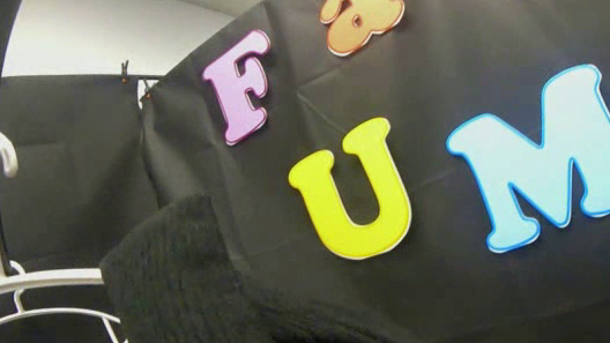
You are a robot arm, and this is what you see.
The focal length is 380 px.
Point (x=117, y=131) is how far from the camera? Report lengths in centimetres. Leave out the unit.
115.5

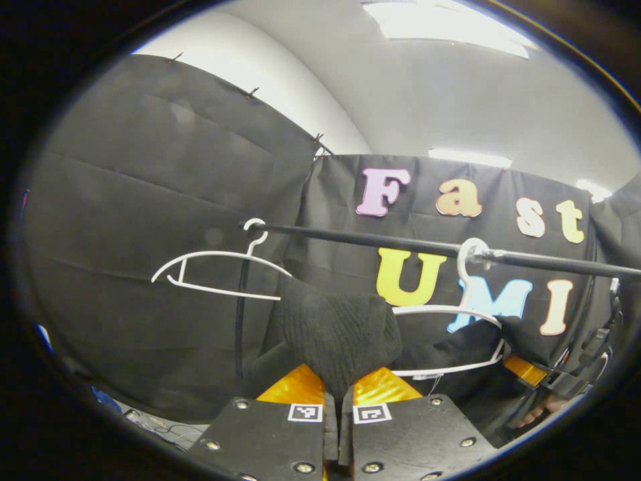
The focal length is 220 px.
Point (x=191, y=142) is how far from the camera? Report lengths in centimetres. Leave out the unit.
79.1

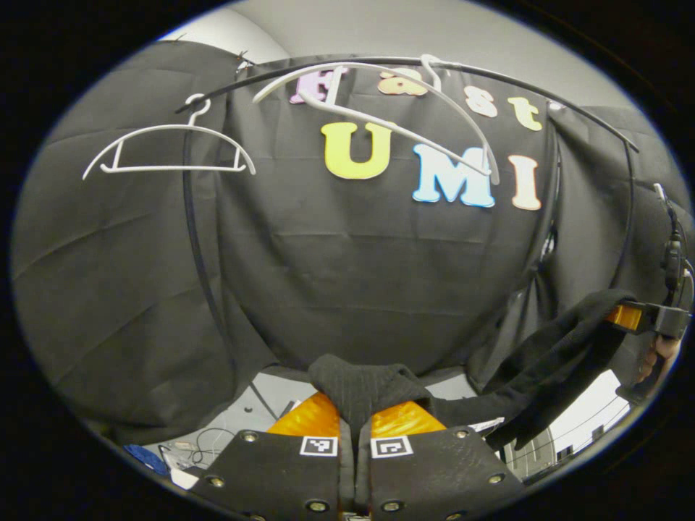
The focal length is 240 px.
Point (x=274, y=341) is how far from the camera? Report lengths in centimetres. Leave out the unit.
116.5

